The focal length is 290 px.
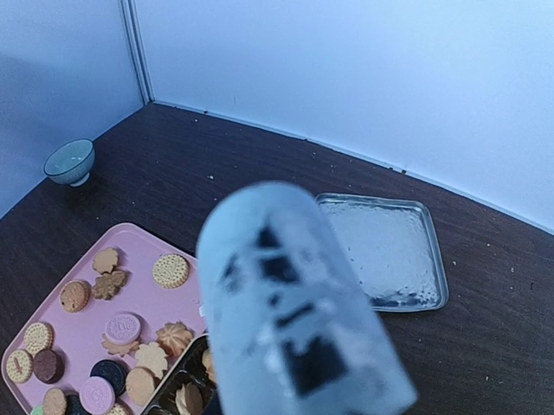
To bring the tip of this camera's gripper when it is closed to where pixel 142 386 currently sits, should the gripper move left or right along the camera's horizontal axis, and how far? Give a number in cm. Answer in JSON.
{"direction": "left", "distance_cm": 4.5}

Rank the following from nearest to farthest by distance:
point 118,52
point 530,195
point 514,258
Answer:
point 514,258, point 530,195, point 118,52

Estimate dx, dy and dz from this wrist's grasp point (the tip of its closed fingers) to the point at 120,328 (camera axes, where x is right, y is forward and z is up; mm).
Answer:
(-186, 190, -87)

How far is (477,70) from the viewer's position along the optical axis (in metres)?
0.351

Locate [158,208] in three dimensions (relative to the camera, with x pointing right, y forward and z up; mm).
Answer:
(-196, 443, -5)

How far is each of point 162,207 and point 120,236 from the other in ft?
0.273

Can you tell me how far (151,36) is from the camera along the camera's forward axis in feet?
1.987

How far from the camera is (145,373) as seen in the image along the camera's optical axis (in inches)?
2.98

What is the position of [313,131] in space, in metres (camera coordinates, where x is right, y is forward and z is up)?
(0.066, 0.585, 0.150)

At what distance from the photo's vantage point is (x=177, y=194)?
1.528 ft

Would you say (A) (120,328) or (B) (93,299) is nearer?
(A) (120,328)

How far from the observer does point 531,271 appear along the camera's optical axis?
34.7 cm

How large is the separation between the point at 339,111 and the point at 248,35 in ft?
0.773

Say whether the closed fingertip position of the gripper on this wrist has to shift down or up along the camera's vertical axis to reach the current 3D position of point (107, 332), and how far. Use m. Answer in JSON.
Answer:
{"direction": "down", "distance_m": 0.091}

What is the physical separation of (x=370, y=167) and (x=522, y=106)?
0.299 meters

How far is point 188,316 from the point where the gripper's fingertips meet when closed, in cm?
26.1

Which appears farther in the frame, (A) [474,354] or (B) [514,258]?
(B) [514,258]

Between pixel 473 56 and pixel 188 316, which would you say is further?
pixel 473 56

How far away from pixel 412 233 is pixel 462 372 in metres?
0.213

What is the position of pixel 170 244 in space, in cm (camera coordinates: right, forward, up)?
(-15.8, 39.5, -5.5)

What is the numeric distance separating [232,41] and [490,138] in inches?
20.52

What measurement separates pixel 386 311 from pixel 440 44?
0.395m

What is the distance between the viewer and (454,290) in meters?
0.338

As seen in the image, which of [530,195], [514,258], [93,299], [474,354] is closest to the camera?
[474,354]

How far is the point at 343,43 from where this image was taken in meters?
0.437

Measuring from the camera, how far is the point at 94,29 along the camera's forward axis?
515 mm

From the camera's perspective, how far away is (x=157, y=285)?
34.3 centimetres
